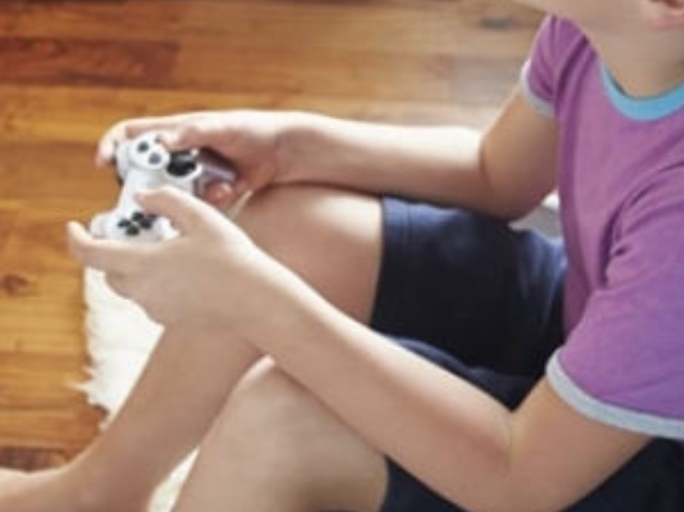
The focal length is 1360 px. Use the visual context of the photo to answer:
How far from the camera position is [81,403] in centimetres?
145

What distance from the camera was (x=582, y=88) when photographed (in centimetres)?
95

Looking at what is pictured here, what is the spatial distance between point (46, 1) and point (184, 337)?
120 centimetres

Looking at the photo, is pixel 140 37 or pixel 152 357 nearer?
pixel 152 357

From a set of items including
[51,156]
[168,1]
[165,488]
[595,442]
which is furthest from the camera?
[168,1]

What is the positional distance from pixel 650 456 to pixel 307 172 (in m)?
0.38

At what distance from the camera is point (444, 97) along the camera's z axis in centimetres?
194

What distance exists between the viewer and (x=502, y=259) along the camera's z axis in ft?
3.44

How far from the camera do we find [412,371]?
0.86 m

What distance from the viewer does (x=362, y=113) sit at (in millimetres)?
1908

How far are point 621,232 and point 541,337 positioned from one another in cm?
25

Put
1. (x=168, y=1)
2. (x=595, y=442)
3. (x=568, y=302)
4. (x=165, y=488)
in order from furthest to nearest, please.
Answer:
(x=168, y=1), (x=165, y=488), (x=568, y=302), (x=595, y=442)

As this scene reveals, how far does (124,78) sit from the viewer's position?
6.45ft

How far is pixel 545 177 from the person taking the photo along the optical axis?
1087 mm

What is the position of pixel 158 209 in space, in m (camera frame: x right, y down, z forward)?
(-0.12, -0.03, 0.92)

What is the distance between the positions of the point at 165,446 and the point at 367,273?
0.82 feet

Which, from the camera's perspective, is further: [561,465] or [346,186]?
[346,186]

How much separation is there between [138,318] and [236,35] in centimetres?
67

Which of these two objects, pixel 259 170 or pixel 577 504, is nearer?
pixel 577 504

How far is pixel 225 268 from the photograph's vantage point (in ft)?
2.89

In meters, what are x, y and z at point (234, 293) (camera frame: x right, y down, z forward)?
(-0.07, 0.02, 0.88)

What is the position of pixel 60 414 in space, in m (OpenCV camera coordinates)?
(-0.29, 0.17, 1.44)

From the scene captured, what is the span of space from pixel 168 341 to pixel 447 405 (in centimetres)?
34
